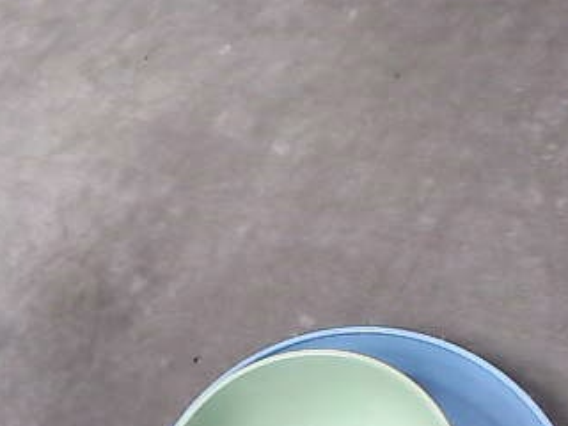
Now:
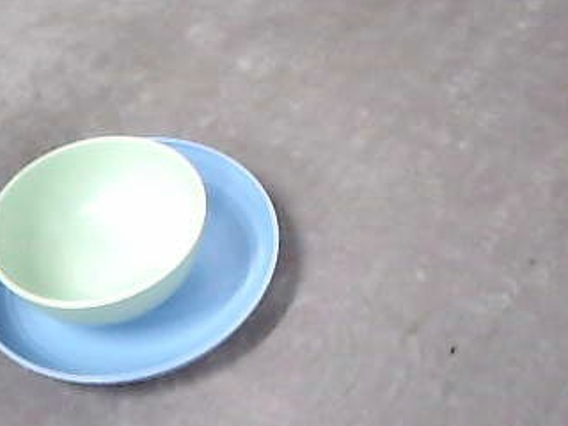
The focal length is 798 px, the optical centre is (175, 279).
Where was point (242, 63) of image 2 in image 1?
[277, 147]
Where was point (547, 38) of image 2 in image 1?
out of view
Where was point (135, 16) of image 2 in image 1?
[158, 116]
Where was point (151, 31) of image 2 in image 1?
[176, 129]
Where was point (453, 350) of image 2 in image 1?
out of view
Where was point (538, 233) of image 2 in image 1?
out of view
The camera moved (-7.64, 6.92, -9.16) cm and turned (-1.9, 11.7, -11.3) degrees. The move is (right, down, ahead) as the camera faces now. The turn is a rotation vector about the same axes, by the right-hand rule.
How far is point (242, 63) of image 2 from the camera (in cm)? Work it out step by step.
In image 1: (277, 147)
Lens distortion: small
Corrected for the turn = (277, 147) rotated by (1.9, -11.7, 11.3) degrees = (141, 127)
Parallax in x = 141 − 242 = -101 px
Pixels from centre = 141 − 175 = -34 px
Depth = (focal length × move right − pixels from centre × move ahead) ÷ parallax = (798 × (-7.64) − (-34) × (-9.16)) ÷ (-101) = (-6096.72 − 311.44) ÷ (-101) = -6408.16 ÷ (-101) = 63.4 cm
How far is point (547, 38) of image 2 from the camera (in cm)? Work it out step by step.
In image 1: out of view, so can't triangulate
Depth ≈ 60.6 cm
